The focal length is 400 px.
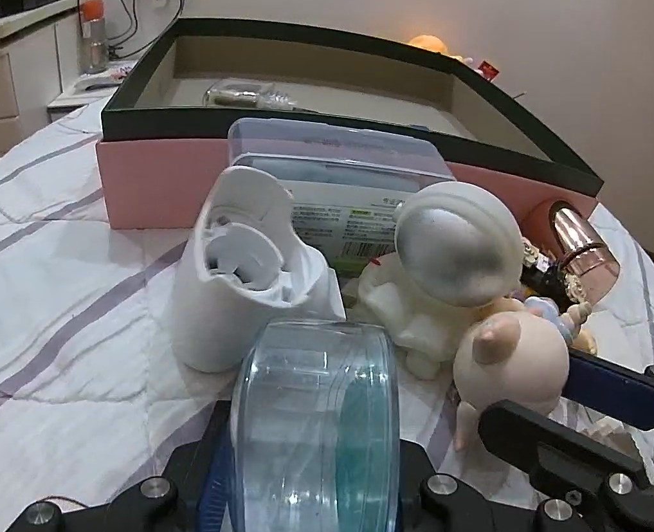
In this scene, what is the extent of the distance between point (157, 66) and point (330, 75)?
180mm

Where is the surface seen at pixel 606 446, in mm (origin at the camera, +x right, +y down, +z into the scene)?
(75, 44, 77)

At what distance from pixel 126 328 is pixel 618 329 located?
0.230 metres

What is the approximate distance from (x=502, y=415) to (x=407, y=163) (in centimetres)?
9.6

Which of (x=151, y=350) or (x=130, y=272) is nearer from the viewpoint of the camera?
(x=151, y=350)

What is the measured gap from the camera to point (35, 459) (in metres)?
0.085

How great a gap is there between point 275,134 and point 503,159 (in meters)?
0.118

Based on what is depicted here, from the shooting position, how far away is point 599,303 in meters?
0.208

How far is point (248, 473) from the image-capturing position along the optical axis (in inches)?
2.71

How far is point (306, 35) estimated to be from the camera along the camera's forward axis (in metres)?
0.327

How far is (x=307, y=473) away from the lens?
68 millimetres

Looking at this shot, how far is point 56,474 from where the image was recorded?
84 millimetres

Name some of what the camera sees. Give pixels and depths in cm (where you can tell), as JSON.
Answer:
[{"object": "pig", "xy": [508, 362], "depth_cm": 10.5}, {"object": "clear lidded box", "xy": [336, 162]}, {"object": "clear round plastic container", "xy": [316, 453]}, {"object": "striped quilt", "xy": [13, 350], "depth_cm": 10.8}]

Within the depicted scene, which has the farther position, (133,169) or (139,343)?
(133,169)

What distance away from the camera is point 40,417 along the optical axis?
0.095 meters

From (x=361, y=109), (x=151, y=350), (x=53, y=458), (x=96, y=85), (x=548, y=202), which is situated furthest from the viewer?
(x=96, y=85)

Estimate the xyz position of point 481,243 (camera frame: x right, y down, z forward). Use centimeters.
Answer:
(4.9, -0.8, 12.0)

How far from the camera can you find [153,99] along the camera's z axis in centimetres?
22.0
